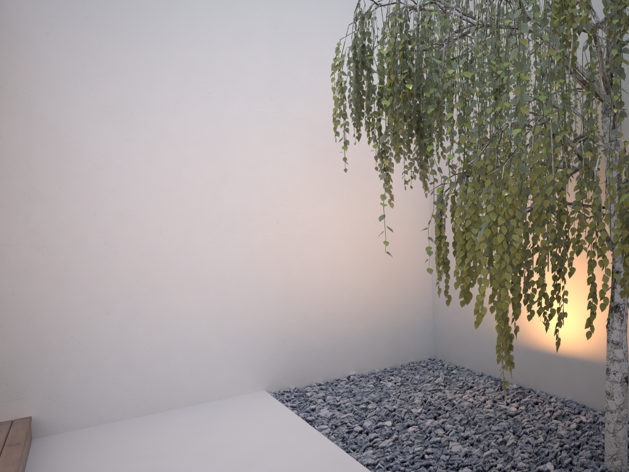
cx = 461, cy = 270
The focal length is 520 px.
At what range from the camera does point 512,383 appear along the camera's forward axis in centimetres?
380

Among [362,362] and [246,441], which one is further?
[362,362]

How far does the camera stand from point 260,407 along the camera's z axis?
133 inches

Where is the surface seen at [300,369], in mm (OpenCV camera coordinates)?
(-1193, 743, 3915)

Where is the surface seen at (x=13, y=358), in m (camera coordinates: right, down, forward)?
(-2.52, 0.50, 2.92)

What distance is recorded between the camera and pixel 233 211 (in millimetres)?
3579

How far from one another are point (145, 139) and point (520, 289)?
2.89 meters

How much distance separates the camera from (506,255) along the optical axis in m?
1.30

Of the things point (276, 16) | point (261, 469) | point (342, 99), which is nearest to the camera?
point (342, 99)

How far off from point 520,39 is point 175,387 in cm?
323

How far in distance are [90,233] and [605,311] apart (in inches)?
123

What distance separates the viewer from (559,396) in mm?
3429

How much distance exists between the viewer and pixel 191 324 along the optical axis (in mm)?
3456

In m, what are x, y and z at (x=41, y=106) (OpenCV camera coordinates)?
(-2.40, -0.94, 2.94)

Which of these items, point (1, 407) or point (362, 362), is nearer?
point (1, 407)

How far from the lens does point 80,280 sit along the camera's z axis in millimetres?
3087

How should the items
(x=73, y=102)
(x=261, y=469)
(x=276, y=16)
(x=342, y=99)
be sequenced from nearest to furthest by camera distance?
(x=342, y=99), (x=261, y=469), (x=73, y=102), (x=276, y=16)

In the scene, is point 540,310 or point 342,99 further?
point 342,99

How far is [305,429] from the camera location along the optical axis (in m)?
2.97

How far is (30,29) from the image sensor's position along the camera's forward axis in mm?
2898

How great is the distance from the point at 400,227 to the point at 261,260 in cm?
117

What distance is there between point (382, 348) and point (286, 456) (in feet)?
5.78

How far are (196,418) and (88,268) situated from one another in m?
1.12
